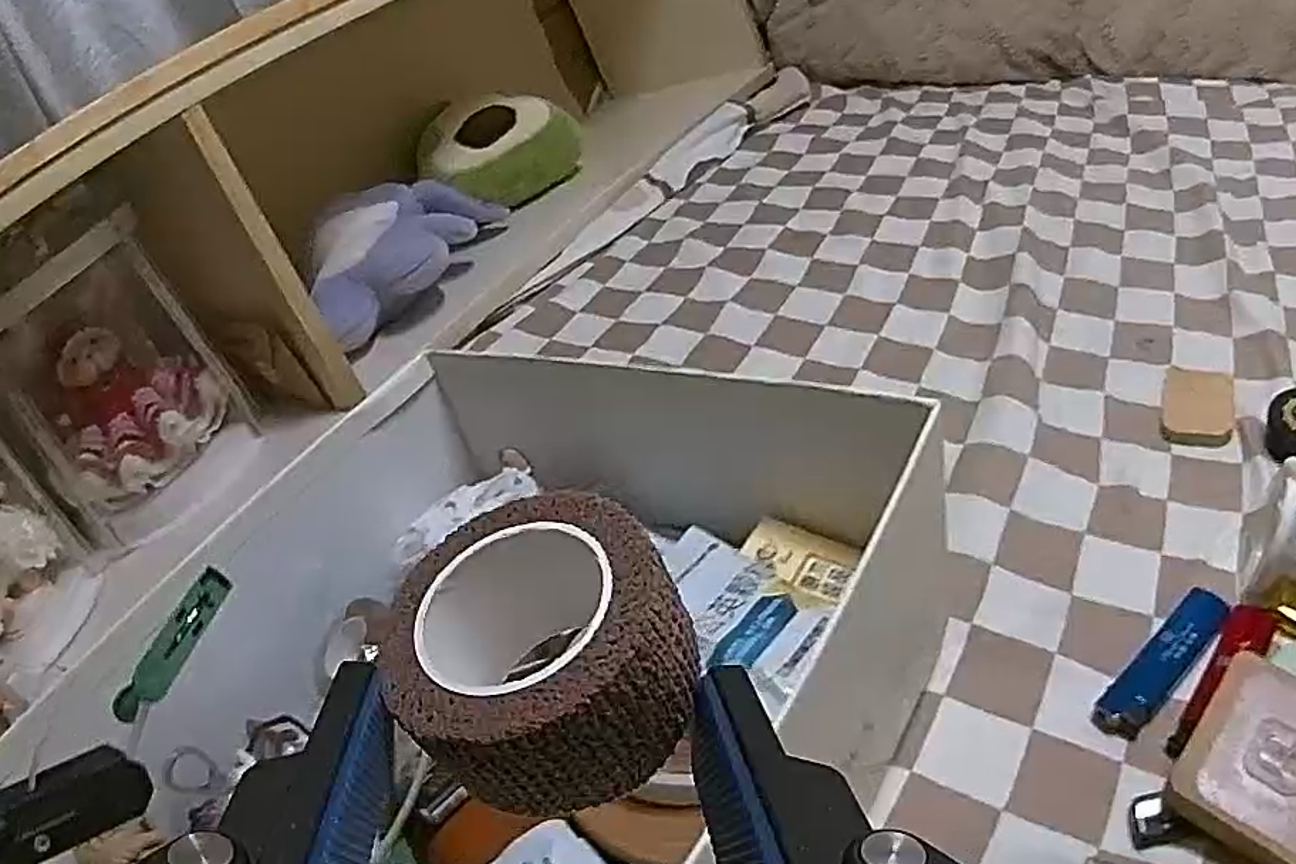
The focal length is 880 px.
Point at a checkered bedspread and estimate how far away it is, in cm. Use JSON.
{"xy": [1013, 253], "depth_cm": 53.2}
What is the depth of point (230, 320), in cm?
63.2
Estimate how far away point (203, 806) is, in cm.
32.8
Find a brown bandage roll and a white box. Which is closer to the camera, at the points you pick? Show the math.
Brown bandage roll: pixel (516, 606), depth ≈ 12.4 cm
White box: pixel (714, 452), depth ≈ 36.1 cm
Comparison: 12.4 < 36.1
Closer to the camera: brown bandage roll
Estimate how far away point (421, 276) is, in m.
0.688
